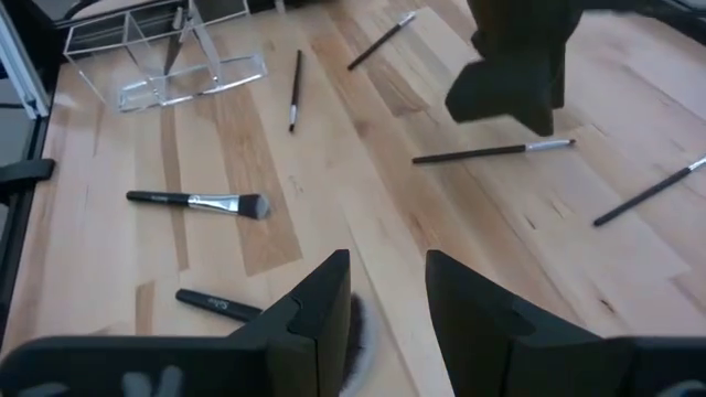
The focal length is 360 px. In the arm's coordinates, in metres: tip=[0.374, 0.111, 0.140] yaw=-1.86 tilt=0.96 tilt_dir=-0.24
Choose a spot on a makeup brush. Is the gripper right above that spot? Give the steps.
Makeup brush: pixel (248, 205)
Where the gripper would land: (386, 361)
Error right in the image ≈ -0.112 m
Error up in the image ≈ 0.124 m
Image right, in the arm's axes = (cos(yaw), sin(yaw)) = (cos(-1.86), sin(-1.86)) = (-0.285, -0.958)
Image up, in the arm's axes = (-sin(yaw), cos(yaw)) = (0.958, -0.285)
Move = error right × image right + error up × image up = -0.112 × (-0.285, -0.958) + 0.124 × (0.958, -0.285) = (0.151, 0.072) m
Target = tip + move = (0.374, 0.111) + (0.151, 0.072) = (0.525, 0.183) m
Distance to move = √(0.151² + 0.072²) = 0.167 m
Lined up (within 0.02 m)? 0.167 ≥ 0.02, so no
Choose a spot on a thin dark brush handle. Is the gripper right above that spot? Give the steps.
Thin dark brush handle: pixel (685, 171)
Where the gripper would land: (386, 361)
Error right in the image ≈ 0.261 m
Error up in the image ≈ 0.146 m
Image right, in the arm's axes = (cos(yaw), sin(yaw)) = (cos(-1.86), sin(-1.86)) = (-0.285, -0.958)
Image up, in the arm's axes = (-sin(yaw), cos(yaw)) = (0.958, -0.285)
Move = error right × image right + error up × image up = 0.261 × (-0.285, -0.958) + 0.146 × (0.958, -0.285) = (0.065, -0.292) m
Target = tip + move = (0.374, 0.111) + (0.065, -0.292) = (0.439, -0.181) m
Distance to move = √(0.065² + (-0.292)²) = 0.299 m
Lined up (within 0.02 m)? 0.299 ≥ 0.02, so no
